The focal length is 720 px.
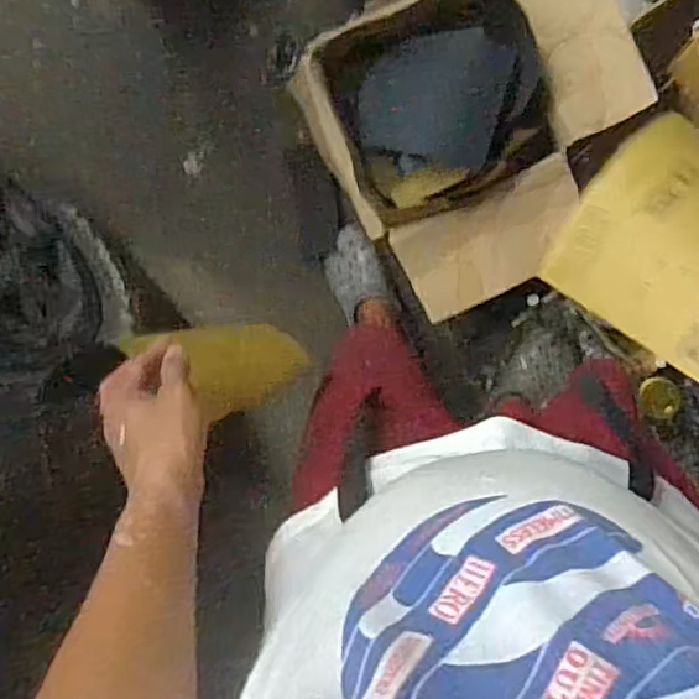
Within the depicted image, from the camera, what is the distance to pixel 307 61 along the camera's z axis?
1.19 metres

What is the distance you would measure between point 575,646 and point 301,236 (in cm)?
119.7

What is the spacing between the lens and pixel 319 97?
1209 mm

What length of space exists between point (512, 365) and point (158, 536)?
0.94 m

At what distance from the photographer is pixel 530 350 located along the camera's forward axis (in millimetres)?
1344

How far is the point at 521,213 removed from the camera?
3.881 feet

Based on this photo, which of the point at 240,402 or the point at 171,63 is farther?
the point at 171,63

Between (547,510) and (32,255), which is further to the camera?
(32,255)

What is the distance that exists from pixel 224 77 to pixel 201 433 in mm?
1044

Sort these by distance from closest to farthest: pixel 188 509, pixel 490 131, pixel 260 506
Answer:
pixel 188 509 < pixel 260 506 < pixel 490 131

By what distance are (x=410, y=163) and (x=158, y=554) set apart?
37.53 inches

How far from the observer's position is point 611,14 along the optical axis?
105.5 centimetres

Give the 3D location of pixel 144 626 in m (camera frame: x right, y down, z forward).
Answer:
(-0.119, 0.161, 0.483)

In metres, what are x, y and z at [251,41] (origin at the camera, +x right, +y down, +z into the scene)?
(-0.195, -0.619, 1.408)

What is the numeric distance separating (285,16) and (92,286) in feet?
2.12

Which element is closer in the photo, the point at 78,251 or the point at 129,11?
the point at 78,251

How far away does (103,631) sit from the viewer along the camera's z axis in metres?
0.48

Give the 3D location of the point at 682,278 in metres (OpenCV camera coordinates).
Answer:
(0.238, -0.050, 0.490)

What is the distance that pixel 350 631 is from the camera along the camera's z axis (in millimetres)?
335

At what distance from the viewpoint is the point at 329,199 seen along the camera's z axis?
1393 mm

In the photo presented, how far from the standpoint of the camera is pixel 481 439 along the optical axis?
0.62m

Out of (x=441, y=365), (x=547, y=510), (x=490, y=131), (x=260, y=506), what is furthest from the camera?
(x=441, y=365)

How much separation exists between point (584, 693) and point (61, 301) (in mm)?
1073
